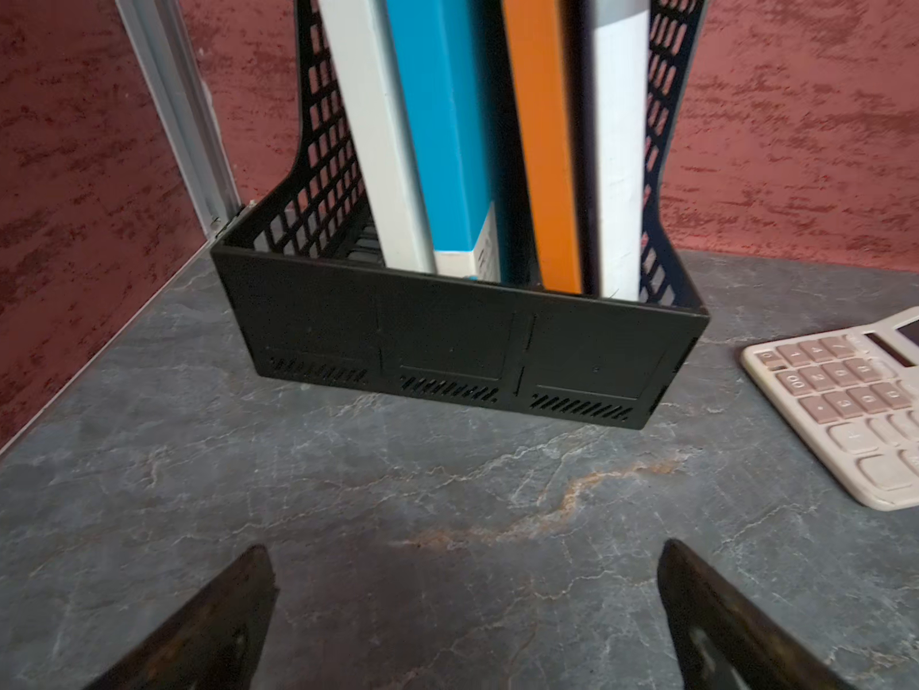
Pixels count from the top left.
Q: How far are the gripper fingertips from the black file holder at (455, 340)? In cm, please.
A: Something like 13.0 cm.
